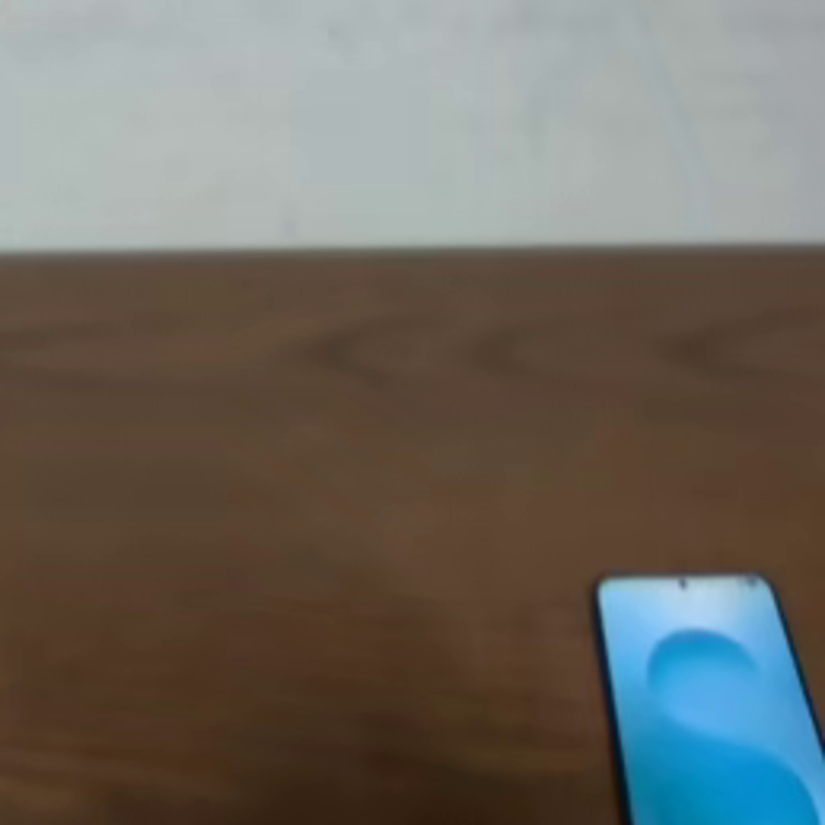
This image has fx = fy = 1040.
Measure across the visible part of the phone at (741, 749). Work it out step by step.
True span ≈ 7.3 cm
Edges: (620, 768), (818, 738)
Span in pixels = √((818 − 620)² + (768 − 738)²) = 200 px
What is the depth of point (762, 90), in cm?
58.1
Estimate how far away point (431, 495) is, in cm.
47.2
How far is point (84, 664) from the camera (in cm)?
39.9
